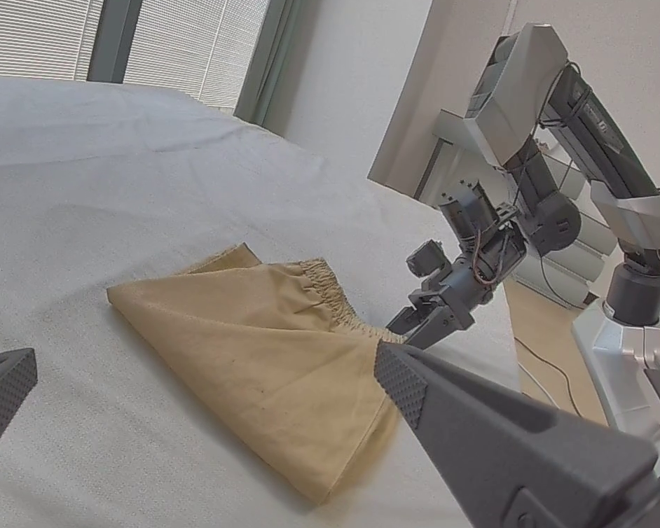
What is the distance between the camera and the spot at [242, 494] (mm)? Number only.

240

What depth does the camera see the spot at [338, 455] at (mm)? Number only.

263

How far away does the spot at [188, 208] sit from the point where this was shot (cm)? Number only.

52.9

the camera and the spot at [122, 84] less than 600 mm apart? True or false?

false

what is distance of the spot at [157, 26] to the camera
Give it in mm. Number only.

1231

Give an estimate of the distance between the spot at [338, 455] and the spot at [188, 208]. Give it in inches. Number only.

16.3

